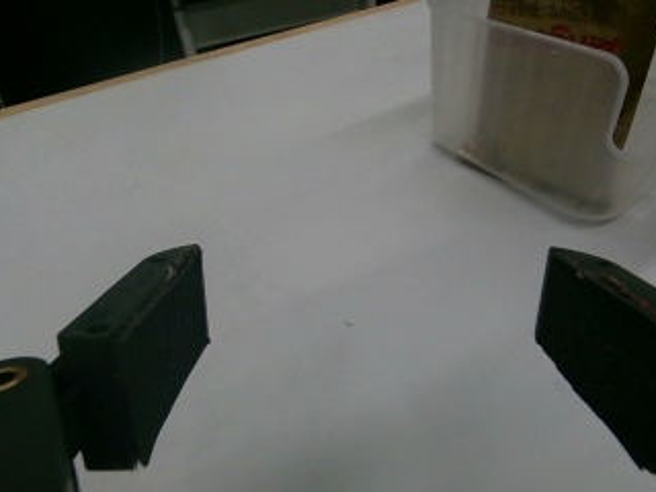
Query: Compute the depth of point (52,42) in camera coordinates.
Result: 145.8cm
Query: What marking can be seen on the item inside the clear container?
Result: It has red lettering on a brownish-gold background.
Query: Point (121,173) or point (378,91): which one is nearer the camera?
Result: point (121,173)
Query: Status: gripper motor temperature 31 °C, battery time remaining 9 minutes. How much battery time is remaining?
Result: There are 9 minutes of battery time remaining.
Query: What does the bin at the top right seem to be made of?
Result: It seems to be made of translucent plastic.
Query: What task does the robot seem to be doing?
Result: Possibly reaching toward the table or bin
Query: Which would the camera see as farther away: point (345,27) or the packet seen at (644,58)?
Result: point (345,27)
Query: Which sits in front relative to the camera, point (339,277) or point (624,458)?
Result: point (624,458)
